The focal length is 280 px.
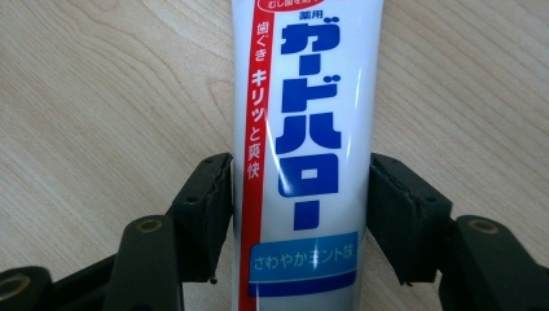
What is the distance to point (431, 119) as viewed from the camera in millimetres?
113

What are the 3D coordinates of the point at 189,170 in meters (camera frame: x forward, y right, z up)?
(0.115, -0.034, -0.006)

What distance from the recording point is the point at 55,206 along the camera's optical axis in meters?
0.12

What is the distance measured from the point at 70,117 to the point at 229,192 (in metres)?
0.08

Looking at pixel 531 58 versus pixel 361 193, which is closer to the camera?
pixel 361 193

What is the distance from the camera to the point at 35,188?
116 millimetres

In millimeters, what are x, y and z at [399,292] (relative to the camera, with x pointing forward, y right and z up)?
(109, 49, -53)

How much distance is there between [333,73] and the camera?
0.09 meters

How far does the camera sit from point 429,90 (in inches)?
4.49

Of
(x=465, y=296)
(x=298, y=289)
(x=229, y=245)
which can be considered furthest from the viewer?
(x=229, y=245)

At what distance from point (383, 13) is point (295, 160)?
0.259 feet

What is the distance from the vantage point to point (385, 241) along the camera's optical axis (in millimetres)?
77

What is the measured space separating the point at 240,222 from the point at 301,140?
3.0cm

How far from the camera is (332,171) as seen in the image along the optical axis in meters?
0.08

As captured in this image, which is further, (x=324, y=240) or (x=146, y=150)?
(x=146, y=150)

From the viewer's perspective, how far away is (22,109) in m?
0.12

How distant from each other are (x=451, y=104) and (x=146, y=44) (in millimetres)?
129

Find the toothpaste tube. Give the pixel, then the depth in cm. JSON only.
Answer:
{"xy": [304, 148], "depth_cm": 8.5}
